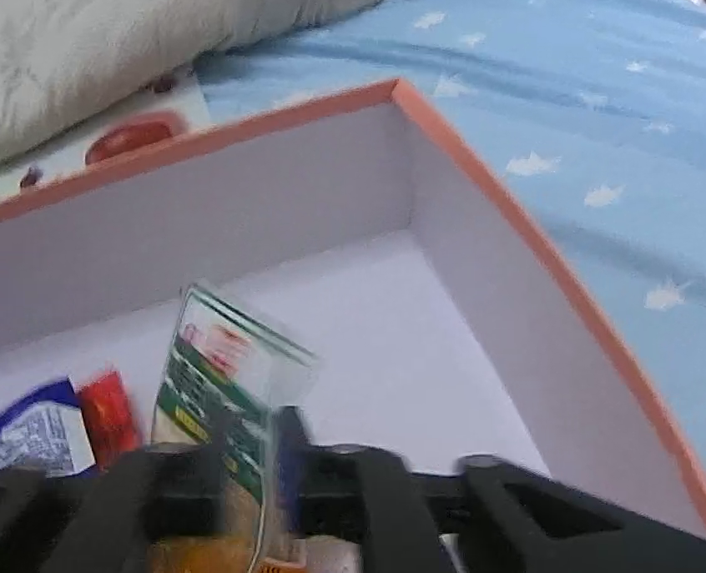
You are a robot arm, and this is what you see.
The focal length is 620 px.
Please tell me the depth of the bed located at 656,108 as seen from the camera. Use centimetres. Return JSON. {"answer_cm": 48.6}
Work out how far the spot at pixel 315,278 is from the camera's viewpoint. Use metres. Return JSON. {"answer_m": 0.400}
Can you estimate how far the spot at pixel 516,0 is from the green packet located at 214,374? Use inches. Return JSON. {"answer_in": 24.9}
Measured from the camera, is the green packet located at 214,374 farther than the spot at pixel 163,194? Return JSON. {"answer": false}
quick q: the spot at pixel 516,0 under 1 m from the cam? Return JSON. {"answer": true}
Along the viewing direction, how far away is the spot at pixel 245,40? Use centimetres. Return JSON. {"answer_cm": 56.4}
